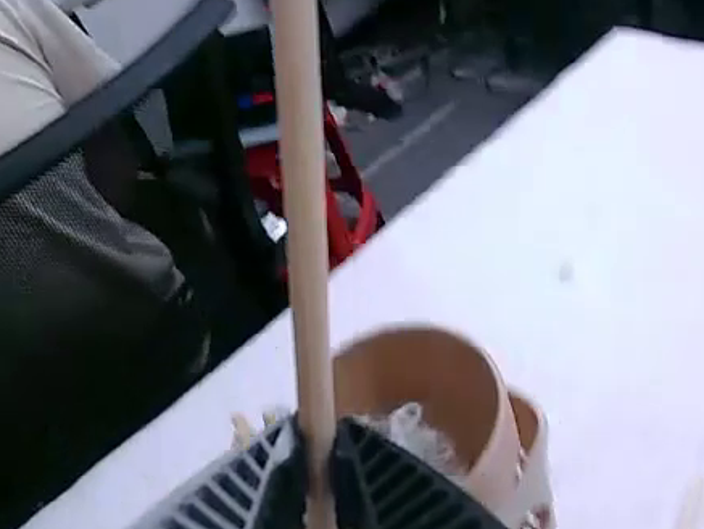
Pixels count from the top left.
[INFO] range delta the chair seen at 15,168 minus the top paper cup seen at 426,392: 212 mm
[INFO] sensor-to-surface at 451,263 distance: 522 mm
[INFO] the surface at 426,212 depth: 568 mm
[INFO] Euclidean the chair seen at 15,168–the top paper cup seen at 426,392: 344 mm
